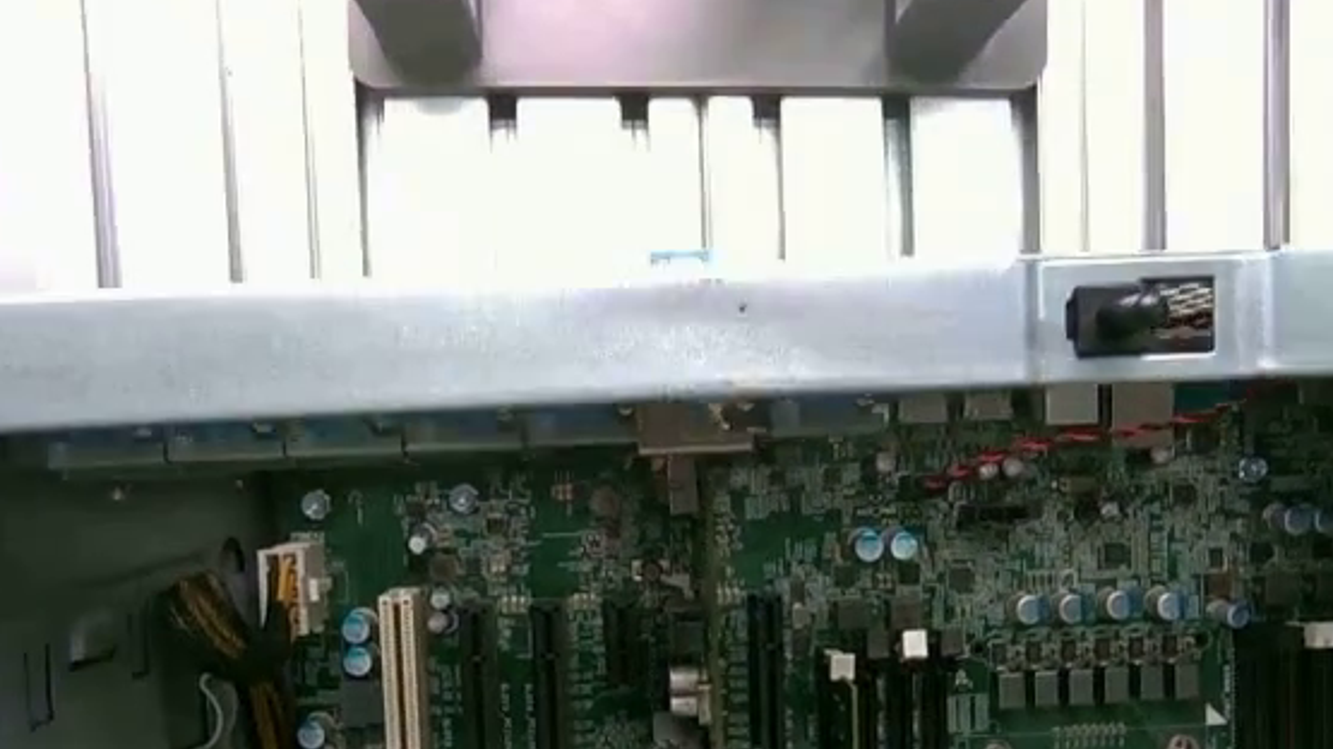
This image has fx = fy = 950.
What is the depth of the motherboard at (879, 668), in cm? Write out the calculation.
Actual size ≈ 27.5 cm
Endpoints: (294, 676), (1237, 664)
Size in pixels = √((1237 − 294)² + (676 − 664)²) = 943 px
Depth = focal length × actual size ÷ size in pixels = 950 × 27.5 ÷ 943 = 27.7 cm
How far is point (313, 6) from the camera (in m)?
0.279
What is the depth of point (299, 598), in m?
0.244
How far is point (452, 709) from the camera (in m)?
0.270
